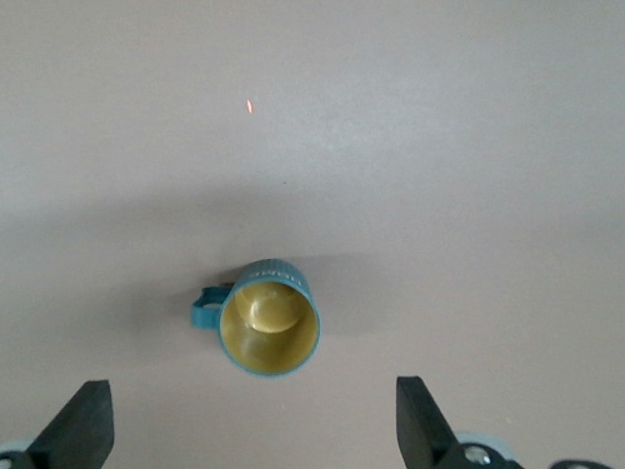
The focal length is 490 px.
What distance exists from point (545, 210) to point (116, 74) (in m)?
0.44

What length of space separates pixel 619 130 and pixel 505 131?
0.377 ft

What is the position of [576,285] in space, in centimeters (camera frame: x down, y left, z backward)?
(5.2, -26.8, -50.7)

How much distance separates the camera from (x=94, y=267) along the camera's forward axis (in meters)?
0.47

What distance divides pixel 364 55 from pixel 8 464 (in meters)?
0.43

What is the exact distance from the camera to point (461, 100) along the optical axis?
0.47m

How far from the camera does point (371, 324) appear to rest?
0.50 metres

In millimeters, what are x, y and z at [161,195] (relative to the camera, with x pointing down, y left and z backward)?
(-38, 147, -463)

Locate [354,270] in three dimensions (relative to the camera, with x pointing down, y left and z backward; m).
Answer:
(0.036, -0.041, -0.488)

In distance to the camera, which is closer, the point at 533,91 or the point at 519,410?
the point at 533,91

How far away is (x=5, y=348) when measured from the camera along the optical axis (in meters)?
0.47

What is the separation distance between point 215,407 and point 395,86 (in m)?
0.37

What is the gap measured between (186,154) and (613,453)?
21.27 inches

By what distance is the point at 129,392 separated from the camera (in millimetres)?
487

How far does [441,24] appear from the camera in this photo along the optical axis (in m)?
0.46

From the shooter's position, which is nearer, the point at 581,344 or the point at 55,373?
the point at 55,373

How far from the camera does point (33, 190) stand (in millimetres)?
453

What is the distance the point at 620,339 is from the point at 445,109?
301 mm

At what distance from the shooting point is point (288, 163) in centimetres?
46.8

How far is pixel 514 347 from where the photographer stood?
511 mm

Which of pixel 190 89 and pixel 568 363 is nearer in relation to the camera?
pixel 190 89
